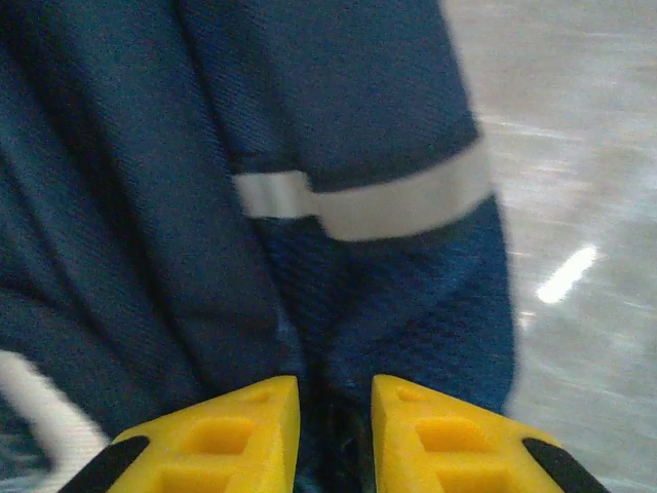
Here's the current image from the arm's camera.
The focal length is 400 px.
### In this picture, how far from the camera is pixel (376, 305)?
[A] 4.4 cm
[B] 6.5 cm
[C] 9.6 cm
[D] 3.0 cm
[C]

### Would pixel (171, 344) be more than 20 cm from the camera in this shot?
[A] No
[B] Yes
[A]

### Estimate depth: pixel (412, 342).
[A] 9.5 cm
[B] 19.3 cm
[A]

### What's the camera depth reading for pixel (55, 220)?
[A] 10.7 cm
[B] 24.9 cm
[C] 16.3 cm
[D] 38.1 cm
[A]

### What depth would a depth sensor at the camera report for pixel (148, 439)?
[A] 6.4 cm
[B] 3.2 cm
[A]

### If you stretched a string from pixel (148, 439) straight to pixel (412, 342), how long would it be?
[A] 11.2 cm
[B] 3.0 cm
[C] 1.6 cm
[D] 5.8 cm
[D]

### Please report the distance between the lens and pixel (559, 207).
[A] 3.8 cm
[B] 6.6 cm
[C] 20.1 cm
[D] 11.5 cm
[D]

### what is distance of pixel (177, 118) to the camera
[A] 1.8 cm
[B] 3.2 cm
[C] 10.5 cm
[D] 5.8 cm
[C]

